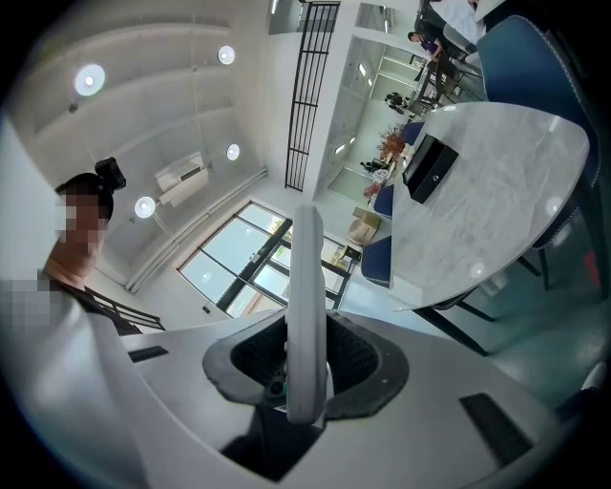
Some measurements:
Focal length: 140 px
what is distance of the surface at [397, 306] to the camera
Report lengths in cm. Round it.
approximately 38 centimetres
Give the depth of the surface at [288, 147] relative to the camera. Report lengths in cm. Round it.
approximately 421 centimetres
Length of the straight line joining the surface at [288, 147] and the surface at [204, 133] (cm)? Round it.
approximately 261 centimetres
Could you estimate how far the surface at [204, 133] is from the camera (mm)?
approximately 3060 millimetres
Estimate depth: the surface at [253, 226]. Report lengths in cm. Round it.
approximately 458 centimetres
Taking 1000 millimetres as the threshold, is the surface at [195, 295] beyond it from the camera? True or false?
true
